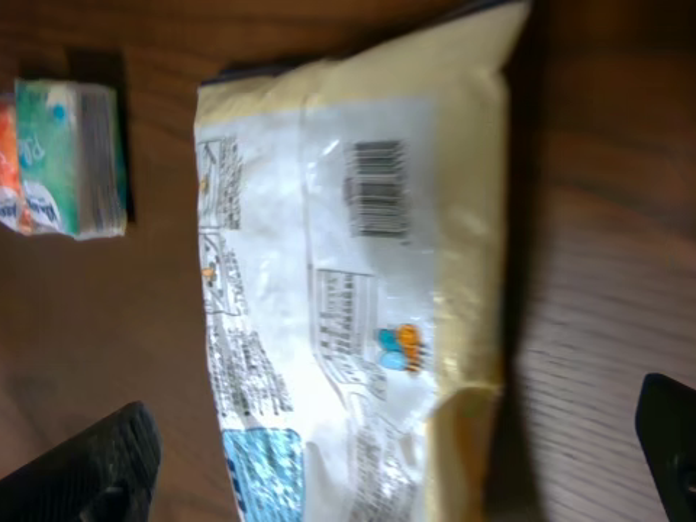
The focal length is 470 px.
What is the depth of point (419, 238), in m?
0.122
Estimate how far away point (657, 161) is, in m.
0.121
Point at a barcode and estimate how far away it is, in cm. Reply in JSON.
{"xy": [376, 180], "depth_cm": 12.5}
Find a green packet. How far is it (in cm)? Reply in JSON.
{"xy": [70, 147], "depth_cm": 21.7}
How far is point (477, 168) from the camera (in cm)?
11.4
